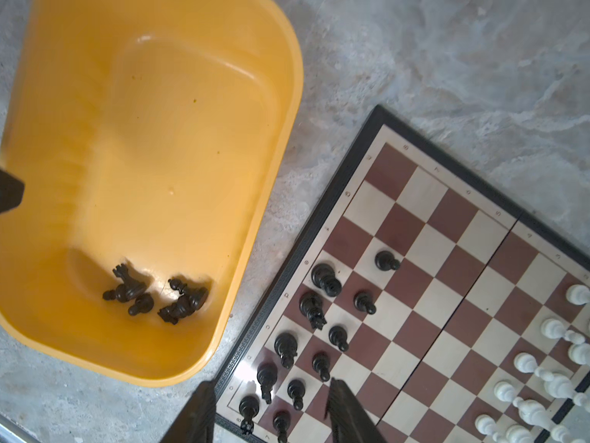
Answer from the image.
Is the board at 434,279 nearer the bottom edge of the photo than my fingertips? No.
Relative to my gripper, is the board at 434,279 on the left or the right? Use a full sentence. From the hand's current position, the board at 434,279 is to the right.
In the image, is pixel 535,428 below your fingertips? Yes.
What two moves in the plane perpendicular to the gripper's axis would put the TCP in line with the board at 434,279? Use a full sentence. The sideways and vertical offset from the gripper's axis to the board at 434,279 is 14.2 centimeters right and 3.4 centimeters down.
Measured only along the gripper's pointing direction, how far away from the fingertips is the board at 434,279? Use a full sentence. In the pointing direction, the distance still to close between the jaws and the board at 434,279 is 12.2 centimeters.
